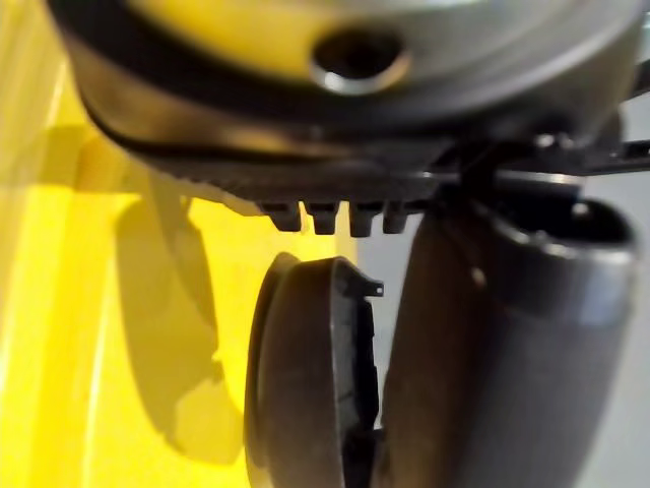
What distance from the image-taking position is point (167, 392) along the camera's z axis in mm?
88

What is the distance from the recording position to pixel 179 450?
91mm

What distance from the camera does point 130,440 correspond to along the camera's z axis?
2.95 inches

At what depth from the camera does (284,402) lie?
129mm

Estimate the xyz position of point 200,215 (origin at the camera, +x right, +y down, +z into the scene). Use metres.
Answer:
(-0.046, -0.015, 0.101)

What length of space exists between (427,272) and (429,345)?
1.4cm

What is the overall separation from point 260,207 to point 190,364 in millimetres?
54

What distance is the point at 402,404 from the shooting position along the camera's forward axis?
7.1 cm

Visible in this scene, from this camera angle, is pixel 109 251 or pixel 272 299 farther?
pixel 272 299

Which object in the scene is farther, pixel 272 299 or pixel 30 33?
pixel 272 299

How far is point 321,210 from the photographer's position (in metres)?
0.101

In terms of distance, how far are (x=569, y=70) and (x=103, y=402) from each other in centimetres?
10.5

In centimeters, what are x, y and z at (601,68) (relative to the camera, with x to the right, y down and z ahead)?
(3.8, -2.8, 4.3)

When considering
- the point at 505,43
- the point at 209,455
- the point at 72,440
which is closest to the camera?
the point at 505,43

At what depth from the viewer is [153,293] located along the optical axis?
7.7 centimetres

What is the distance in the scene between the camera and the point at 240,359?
125 mm

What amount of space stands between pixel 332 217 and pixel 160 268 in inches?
2.32

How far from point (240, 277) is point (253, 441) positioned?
7.1 centimetres

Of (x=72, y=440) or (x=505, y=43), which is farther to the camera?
(x=72, y=440)

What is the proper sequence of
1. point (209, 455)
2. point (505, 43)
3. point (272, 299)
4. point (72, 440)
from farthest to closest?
1. point (272, 299)
2. point (209, 455)
3. point (72, 440)
4. point (505, 43)

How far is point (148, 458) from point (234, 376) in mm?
43

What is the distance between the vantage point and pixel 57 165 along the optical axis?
59 mm

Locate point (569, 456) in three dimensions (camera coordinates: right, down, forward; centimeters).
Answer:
(4.0, 3.4, 5.2)
